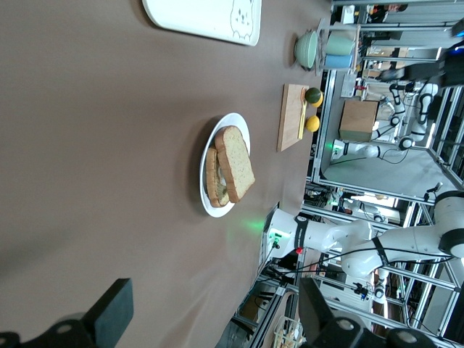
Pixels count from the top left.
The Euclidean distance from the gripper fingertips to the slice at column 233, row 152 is 401mm.
